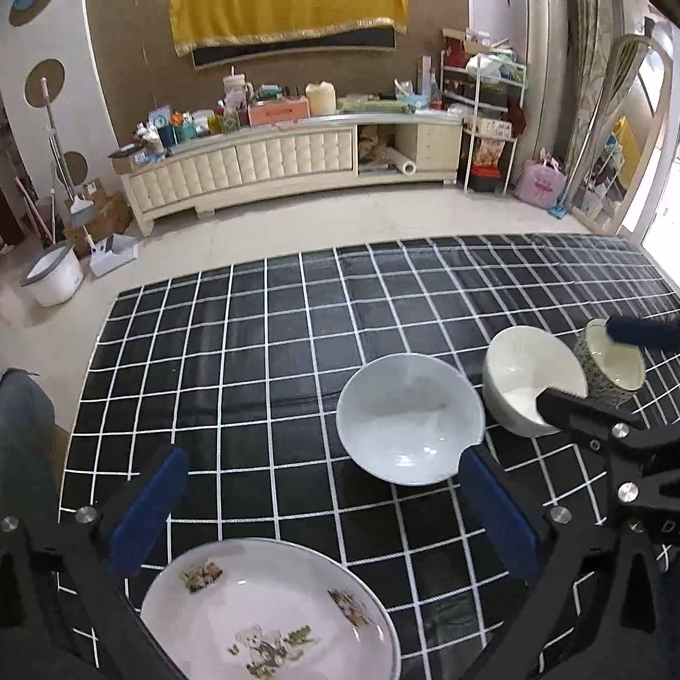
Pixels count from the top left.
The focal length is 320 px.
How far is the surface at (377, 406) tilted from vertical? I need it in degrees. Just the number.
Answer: 47
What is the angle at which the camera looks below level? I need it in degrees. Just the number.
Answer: 51
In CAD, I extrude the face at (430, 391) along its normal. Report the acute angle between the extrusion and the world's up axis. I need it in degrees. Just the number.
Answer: 55
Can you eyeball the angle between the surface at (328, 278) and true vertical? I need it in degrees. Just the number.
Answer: 90
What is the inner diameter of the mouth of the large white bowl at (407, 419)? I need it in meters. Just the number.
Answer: 0.10
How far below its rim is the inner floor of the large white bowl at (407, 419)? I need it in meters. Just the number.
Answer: 0.04
